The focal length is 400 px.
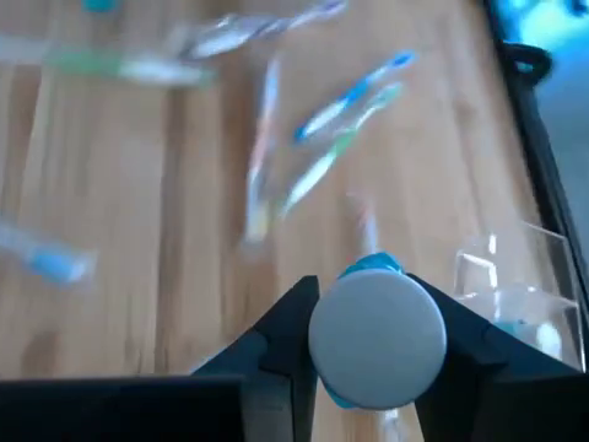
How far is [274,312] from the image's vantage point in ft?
0.265

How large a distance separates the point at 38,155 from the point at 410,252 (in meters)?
0.306

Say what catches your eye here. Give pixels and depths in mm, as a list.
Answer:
- pale round cap (377,334): 67 mm

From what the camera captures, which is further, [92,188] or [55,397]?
[92,188]

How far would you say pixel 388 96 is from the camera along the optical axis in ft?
1.382

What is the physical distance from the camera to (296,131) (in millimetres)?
366

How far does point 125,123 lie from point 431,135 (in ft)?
0.990

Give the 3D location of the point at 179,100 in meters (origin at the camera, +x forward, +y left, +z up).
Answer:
(0.337, 0.095, 0.101)

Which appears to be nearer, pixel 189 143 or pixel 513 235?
pixel 189 143

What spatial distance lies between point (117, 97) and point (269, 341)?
308 mm

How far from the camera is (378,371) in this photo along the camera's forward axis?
2.55 inches

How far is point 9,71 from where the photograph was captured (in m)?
0.298

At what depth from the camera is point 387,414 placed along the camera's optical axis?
0.301 m

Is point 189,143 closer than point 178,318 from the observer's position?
No

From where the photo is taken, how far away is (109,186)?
0.970 feet

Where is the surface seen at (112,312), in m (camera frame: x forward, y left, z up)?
(0.270, 0.120, -0.060)

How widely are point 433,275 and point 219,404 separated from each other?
0.359 metres

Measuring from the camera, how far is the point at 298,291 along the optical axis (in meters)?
0.093
